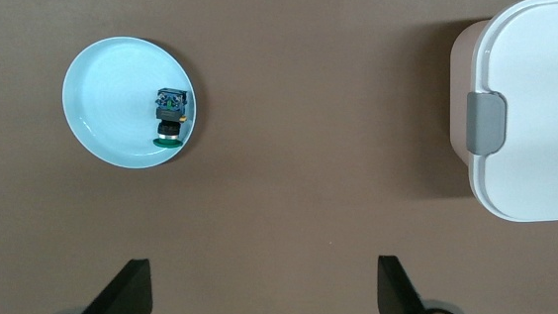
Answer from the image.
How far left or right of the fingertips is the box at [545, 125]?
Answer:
right: 26.7 cm
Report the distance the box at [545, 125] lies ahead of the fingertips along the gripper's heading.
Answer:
roughly 22.5 cm
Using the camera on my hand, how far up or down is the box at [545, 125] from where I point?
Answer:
up: 3.6 cm
